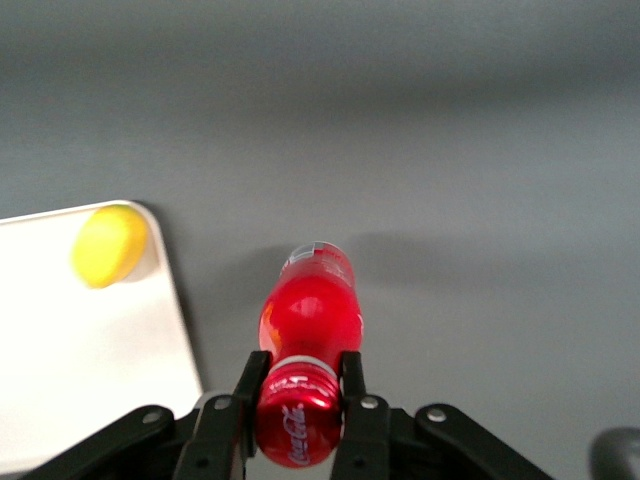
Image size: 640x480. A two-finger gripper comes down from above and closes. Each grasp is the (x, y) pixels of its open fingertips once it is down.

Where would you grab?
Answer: [[107, 196], [126, 289]]

